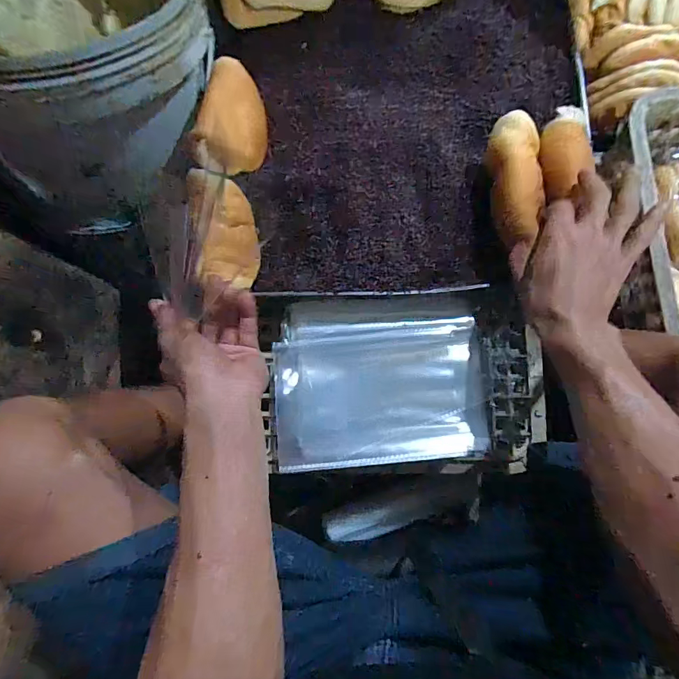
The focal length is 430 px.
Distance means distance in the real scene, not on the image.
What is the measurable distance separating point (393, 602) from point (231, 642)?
6.52 inches

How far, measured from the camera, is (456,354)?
1.599 feet

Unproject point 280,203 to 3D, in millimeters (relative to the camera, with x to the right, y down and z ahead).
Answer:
(-68, -158, 492)

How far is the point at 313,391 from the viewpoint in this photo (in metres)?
0.49

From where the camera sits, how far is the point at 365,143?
1.583 feet

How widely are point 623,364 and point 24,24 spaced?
1.996ft

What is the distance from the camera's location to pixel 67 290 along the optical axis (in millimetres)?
452

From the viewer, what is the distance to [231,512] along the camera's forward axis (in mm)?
283

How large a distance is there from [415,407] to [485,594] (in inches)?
7.53

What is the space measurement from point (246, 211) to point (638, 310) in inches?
18.89

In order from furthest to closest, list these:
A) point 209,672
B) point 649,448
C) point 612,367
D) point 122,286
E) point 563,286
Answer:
point 122,286
point 563,286
point 612,367
point 649,448
point 209,672

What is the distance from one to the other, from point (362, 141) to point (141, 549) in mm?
452

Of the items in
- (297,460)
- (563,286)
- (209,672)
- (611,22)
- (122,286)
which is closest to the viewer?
(209,672)

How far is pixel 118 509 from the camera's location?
13.23 inches

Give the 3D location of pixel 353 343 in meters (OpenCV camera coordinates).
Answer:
(0.017, 0.005, 0.506)

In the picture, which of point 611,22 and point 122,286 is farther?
point 611,22

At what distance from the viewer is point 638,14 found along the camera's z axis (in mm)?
676

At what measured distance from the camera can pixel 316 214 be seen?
0.49 m

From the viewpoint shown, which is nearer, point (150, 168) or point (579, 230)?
point (579, 230)

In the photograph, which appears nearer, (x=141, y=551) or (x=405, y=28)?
(x=141, y=551)

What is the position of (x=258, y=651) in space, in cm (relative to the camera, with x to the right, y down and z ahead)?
(-4.9, 18.8, 25.6)

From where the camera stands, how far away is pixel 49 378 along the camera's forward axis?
16.93 inches

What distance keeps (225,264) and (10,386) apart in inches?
9.05
